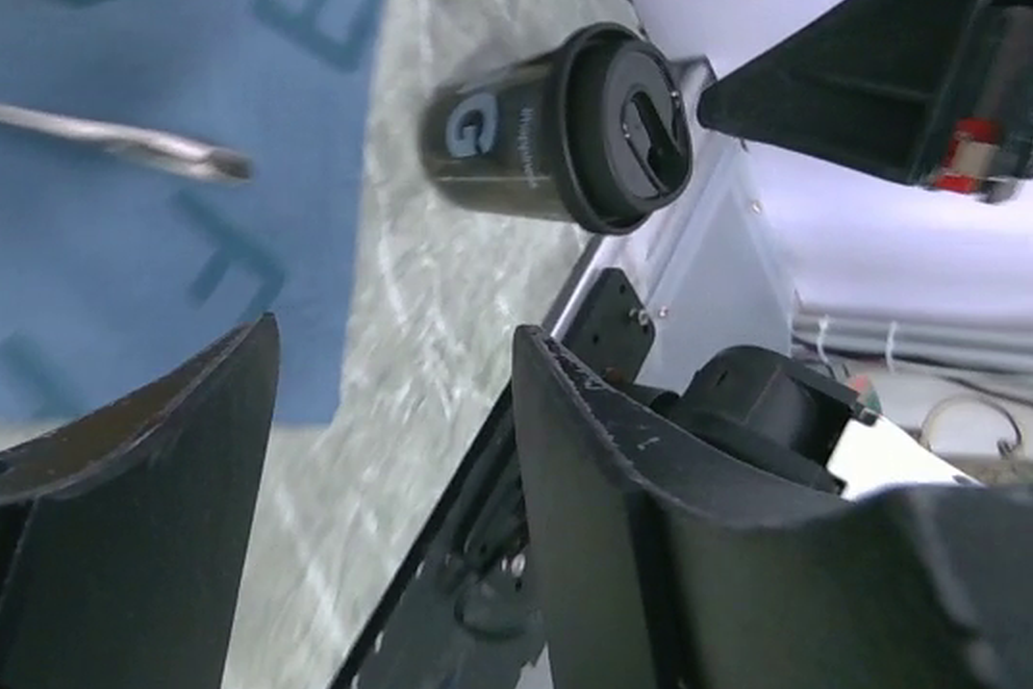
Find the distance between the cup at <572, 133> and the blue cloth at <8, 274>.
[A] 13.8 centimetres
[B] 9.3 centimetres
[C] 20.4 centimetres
C
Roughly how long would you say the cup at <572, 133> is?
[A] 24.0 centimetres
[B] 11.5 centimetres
B
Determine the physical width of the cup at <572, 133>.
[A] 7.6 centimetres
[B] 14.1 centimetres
A
